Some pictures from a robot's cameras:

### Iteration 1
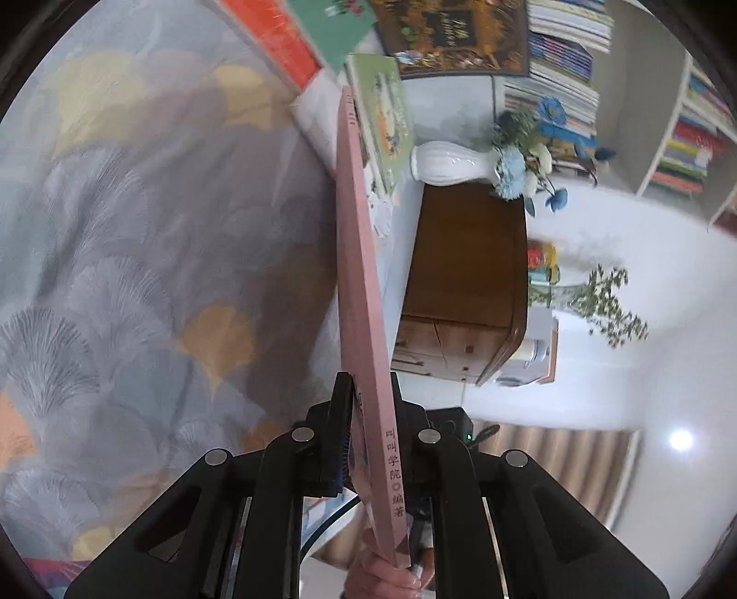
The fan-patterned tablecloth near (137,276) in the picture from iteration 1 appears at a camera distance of 3.4 inches.
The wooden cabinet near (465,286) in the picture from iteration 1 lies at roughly 19.9 inches from the camera.

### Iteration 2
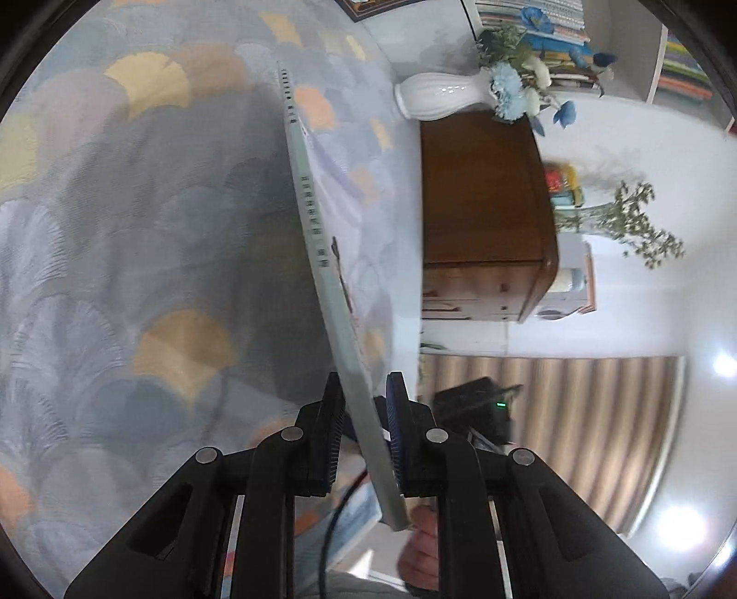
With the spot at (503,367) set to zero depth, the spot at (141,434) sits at -54.9 inches.
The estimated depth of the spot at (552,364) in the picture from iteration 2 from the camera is 52.5 inches.
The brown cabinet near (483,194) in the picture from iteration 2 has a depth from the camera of 17.4 inches.
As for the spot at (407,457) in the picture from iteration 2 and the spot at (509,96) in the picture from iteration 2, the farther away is the spot at (509,96) in the picture from iteration 2.
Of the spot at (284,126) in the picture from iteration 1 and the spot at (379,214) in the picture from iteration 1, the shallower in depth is the spot at (284,126) in the picture from iteration 1.
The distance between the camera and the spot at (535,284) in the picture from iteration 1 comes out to 32.5 inches.
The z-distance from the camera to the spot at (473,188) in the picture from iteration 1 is 22.5 inches.
